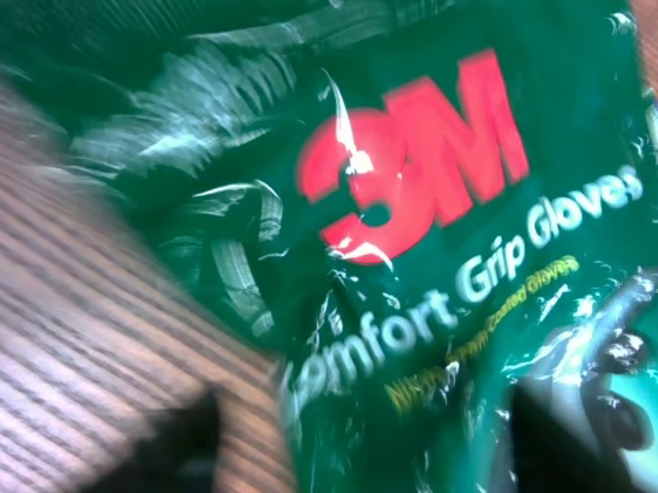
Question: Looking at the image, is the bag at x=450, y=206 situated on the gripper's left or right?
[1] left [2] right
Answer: 2

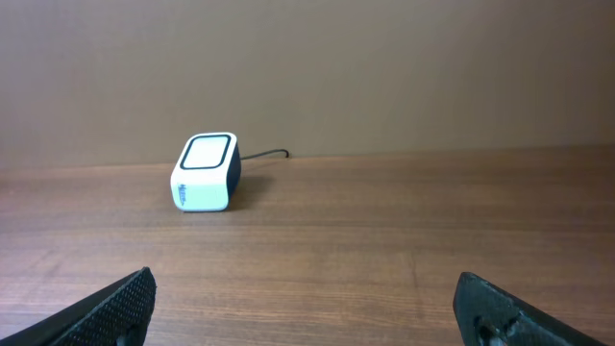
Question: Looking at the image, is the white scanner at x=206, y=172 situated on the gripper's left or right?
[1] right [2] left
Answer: 2

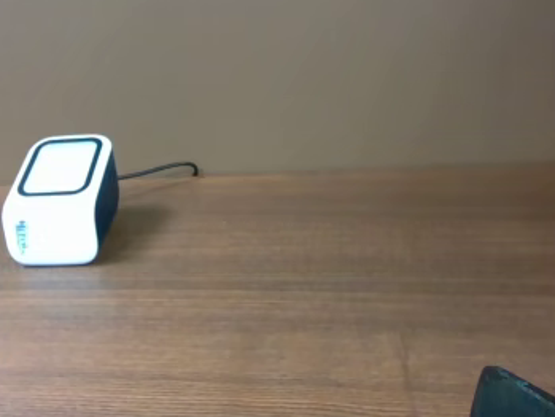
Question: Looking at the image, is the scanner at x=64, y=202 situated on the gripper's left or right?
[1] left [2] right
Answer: 1

